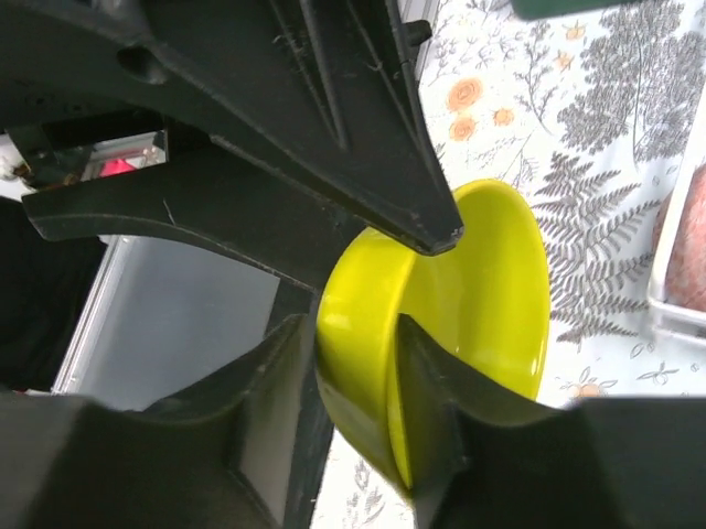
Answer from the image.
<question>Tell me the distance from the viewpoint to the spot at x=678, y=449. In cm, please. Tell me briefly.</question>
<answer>Looking through the camera, the spot at x=678, y=449 is about 3.2cm away.</answer>
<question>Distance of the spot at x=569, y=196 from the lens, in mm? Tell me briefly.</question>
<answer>The z-distance from the camera to the spot at x=569, y=196 is 337mm.</answer>
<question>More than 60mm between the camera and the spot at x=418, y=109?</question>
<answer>yes</answer>
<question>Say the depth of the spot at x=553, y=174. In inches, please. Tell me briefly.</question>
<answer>The spot at x=553, y=174 appears at a camera distance of 13.8in.</answer>
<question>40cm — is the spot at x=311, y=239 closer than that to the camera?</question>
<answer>yes</answer>
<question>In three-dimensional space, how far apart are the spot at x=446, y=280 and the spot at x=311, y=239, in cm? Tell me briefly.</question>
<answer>The distance from the spot at x=446, y=280 to the spot at x=311, y=239 is 5.7cm.</answer>
